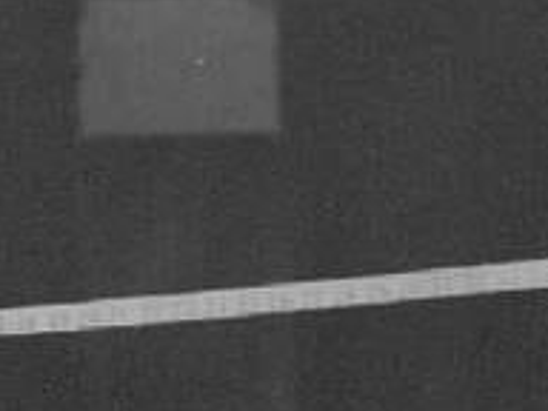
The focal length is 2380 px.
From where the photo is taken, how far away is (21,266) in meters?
2.47

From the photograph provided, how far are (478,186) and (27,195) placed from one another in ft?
1.54

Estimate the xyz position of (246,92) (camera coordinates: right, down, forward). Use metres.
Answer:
(-0.03, -0.12, 2.49)

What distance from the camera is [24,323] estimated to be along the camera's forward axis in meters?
2.46

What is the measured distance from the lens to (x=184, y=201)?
8.12 feet

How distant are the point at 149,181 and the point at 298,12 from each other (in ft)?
0.77

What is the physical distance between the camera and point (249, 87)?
2493 millimetres

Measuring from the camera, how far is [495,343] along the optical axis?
2487 mm

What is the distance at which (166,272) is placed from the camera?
8.09ft

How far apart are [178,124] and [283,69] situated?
0.41 feet

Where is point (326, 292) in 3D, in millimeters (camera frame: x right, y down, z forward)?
(55, 90, 2468)

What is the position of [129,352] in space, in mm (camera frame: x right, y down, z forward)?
(-150, 153, 2470)

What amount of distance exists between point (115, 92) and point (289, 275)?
0.26m

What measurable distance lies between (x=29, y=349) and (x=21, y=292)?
60mm

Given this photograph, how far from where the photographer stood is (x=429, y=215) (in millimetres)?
2487

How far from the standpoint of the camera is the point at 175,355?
2.47 metres

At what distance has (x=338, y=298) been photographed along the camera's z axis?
247 centimetres

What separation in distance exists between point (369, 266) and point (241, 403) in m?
0.20
